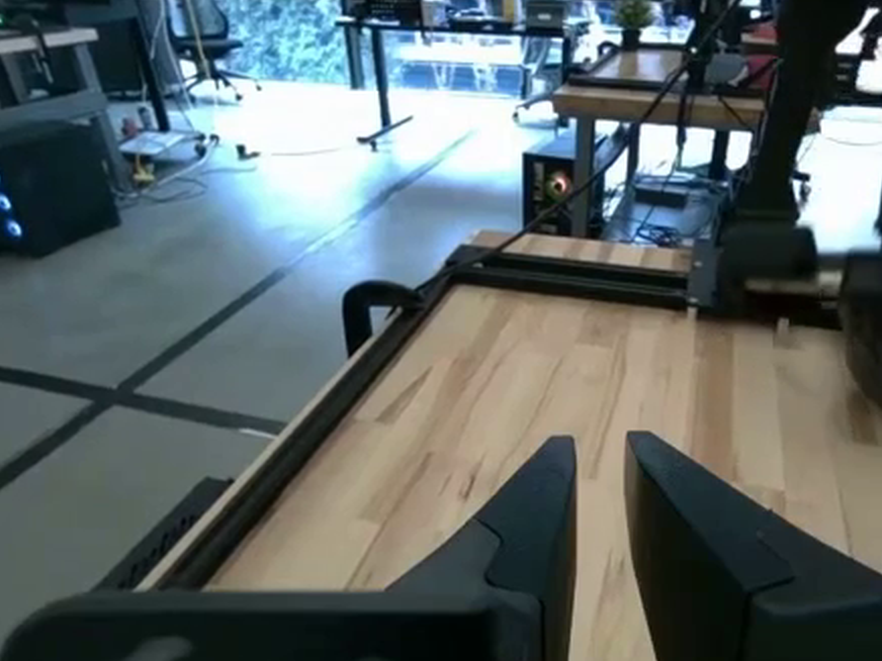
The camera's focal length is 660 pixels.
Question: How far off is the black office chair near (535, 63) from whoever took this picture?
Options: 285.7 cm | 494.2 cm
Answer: 494.2 cm

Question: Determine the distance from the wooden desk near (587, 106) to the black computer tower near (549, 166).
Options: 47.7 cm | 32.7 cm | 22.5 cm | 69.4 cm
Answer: 69.4 cm

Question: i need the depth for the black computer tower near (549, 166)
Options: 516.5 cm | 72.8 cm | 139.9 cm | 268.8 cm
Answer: 268.8 cm

